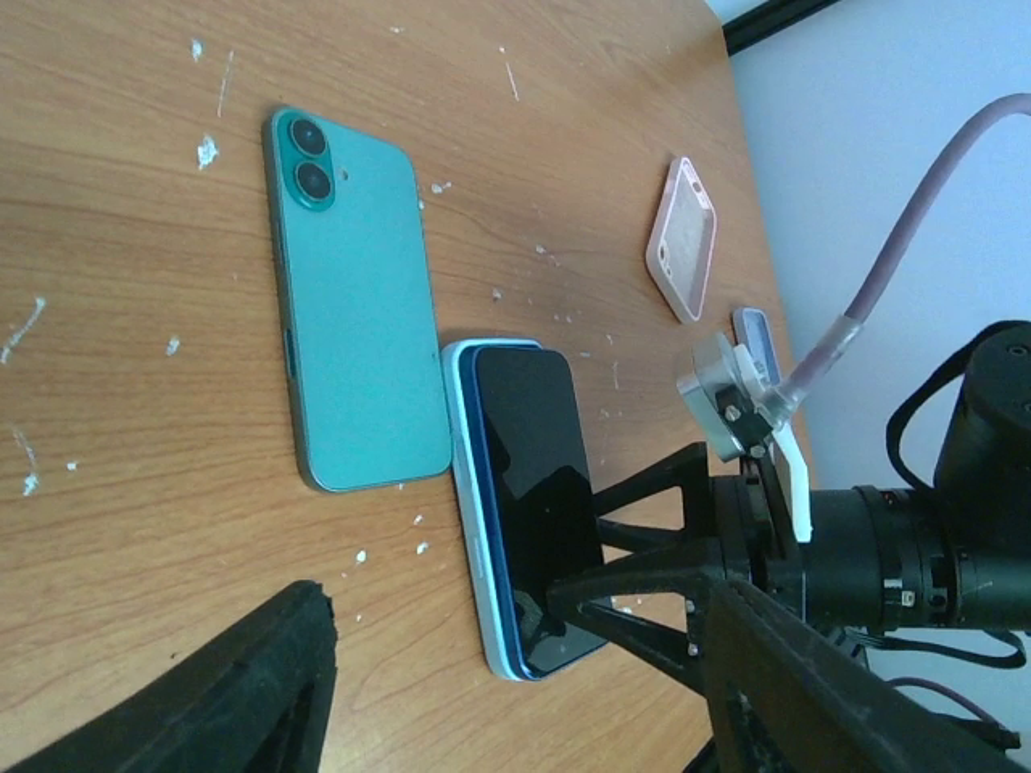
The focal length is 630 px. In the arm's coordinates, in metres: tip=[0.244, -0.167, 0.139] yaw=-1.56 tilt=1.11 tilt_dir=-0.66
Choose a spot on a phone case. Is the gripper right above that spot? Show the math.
Phone case: pixel (466, 483)
Spot straight below the gripper: (149, 615)
Offset right in the picture ~ 0.116 m
Offset up in the picture ~ 0.054 m
Picture right, in the arm's axes = (cos(yaw), sin(yaw)) = (cos(-1.56), sin(-1.56)) = (0.011, -1.000)
Picture up, in the arm's axes = (-sin(yaw), cos(yaw)) = (1.000, 0.011)
Move = offset right * picture right + offset up * picture up = 0.116 * (0.011, -1.000) + 0.054 * (1.000, 0.011) = (0.055, -0.115) m
Goal = tip + move = (0.244, -0.167) + (0.055, -0.115) = (0.299, -0.282) m
Length of the move = sqrt(0.055**2 + (-0.115)**2) = 0.127 m
Lined up (within 0.02 m)? 0.127 >= 0.02, so no
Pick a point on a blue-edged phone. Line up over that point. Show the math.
Blue-edged phone: pixel (532, 483)
Spot straight below the gripper: (149, 615)
Offset right in the picture ~ 0.151 m
Offset up in the picture ~ 0.057 m
Picture right, in the arm's axes = (cos(yaw), sin(yaw)) = (cos(-1.56), sin(-1.56)) = (0.011, -1.000)
Picture up, in the arm's axes = (-sin(yaw), cos(yaw)) = (1.000, 0.011)
Move = offset right * picture right + offset up * picture up = 0.151 * (0.011, -1.000) + 0.057 * (1.000, 0.011) = (0.059, -0.150) m
Goal = tip + move = (0.244, -0.167) + (0.059, -0.150) = (0.303, -0.317) m
Length of the move = sqrt(0.059**2 + (-0.150)**2) = 0.161 m
Already lined up (within 0.02 m)? 0.161 >= 0.02, so no
